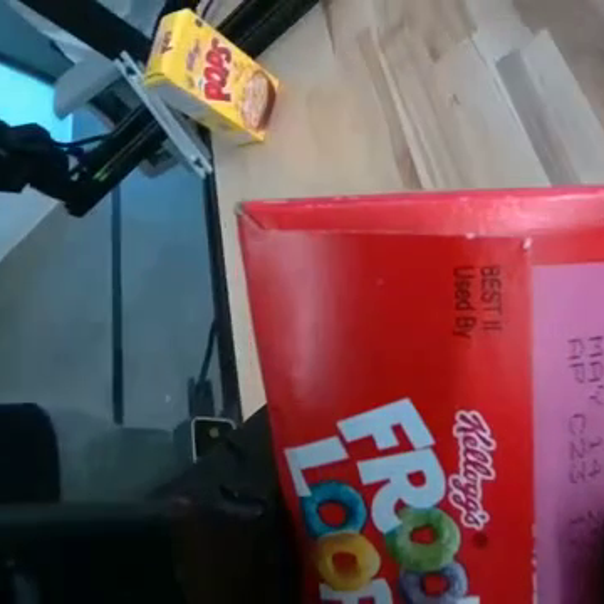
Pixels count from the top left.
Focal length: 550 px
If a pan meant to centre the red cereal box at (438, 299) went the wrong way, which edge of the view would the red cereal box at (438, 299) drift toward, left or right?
Right
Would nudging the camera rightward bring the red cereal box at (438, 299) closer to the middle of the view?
Yes
